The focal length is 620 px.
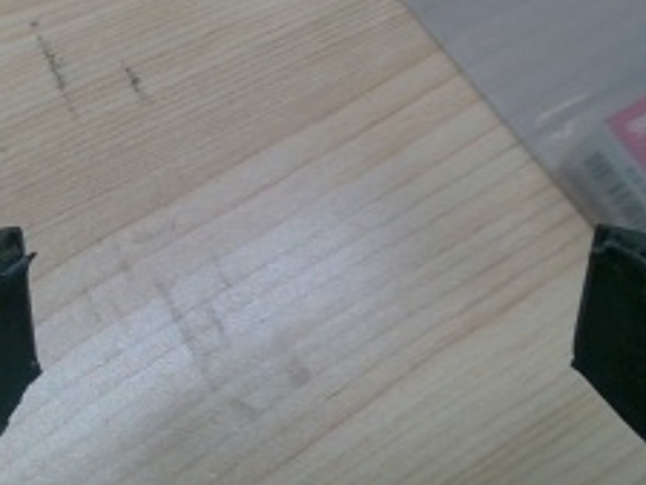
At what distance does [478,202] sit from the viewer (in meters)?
0.18

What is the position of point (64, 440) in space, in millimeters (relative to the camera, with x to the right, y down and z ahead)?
(-65, 50, 150)

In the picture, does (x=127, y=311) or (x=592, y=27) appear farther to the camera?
(x=592, y=27)

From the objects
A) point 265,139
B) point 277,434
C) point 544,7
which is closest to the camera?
point 277,434

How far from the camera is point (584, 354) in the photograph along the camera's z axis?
9.7cm

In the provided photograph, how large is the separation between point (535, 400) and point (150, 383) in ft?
0.32

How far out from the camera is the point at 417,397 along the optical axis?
0.540ft

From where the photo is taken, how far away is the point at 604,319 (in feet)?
0.30

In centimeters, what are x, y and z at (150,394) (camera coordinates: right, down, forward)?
(-4.5, 3.9, 15.7)

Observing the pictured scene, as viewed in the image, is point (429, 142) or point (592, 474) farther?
point (429, 142)

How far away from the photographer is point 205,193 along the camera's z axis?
17.7 cm

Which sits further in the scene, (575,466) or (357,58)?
(357,58)

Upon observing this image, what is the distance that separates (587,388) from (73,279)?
0.14 m

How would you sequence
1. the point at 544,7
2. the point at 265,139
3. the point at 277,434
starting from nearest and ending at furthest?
the point at 277,434 < the point at 265,139 < the point at 544,7

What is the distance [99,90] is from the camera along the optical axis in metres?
0.18

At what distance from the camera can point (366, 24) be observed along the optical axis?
0.659 feet

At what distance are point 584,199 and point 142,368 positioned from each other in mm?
129

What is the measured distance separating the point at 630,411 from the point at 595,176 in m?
0.10

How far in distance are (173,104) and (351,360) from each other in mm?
92

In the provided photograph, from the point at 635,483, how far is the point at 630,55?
4.82 inches

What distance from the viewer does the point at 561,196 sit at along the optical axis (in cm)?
18.7

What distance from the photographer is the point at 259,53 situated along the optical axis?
0.634 feet

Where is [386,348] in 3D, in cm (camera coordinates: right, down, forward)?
(1.6, 2.8, 16.8)
